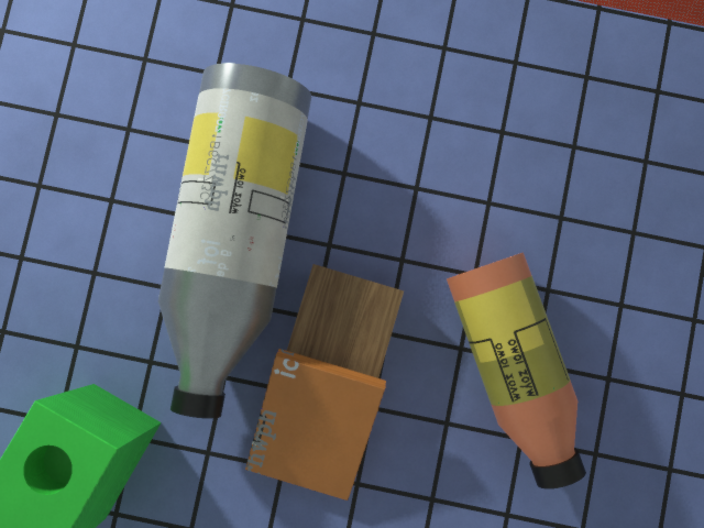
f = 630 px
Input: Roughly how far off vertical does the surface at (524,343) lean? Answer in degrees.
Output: 88°.
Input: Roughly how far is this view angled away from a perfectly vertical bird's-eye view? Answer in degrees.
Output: 4°.
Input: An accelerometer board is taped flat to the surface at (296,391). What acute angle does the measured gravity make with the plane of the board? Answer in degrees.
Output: 68°.
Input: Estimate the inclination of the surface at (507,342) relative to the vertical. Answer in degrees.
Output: 71°.
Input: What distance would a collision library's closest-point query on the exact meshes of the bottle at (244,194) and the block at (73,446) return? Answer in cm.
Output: 2.1 cm.
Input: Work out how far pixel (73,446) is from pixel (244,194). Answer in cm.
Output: 16.0 cm.
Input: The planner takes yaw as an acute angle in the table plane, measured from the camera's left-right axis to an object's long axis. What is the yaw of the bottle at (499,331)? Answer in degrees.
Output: 71°.
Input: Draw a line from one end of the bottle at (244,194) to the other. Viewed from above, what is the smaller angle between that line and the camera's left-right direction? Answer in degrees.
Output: 80°.
